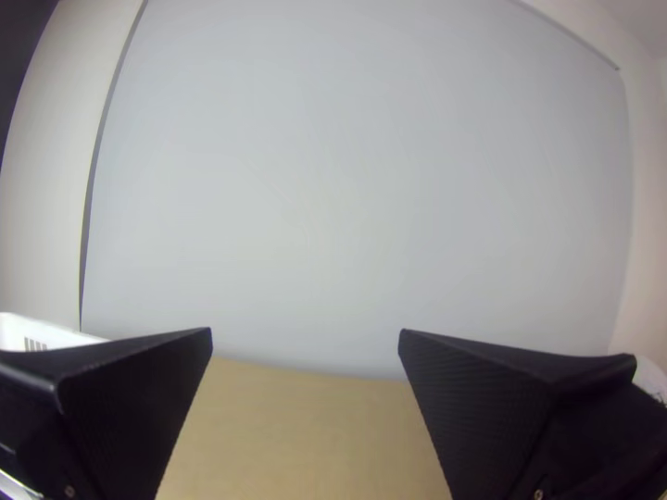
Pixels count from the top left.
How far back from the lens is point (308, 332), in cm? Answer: 77.5 cm.
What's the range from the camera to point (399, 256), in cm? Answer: 77.4 cm.
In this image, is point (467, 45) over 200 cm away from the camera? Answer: Nope.
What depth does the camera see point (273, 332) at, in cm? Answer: 77.0 cm.
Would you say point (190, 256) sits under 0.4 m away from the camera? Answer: Nope.
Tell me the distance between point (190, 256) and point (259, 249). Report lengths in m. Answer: 0.184 m.
